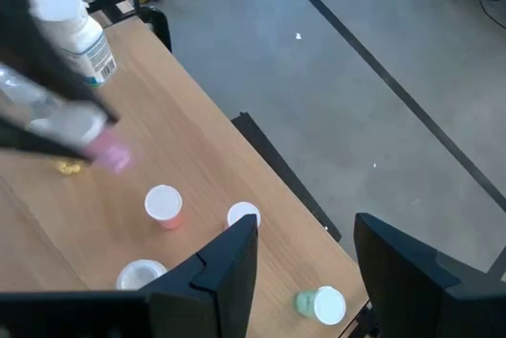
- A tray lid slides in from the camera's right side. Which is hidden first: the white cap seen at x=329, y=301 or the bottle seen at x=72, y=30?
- the white cap
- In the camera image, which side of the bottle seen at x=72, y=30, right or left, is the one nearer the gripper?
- right
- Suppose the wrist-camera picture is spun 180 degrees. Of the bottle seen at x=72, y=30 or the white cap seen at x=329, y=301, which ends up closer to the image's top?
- the white cap
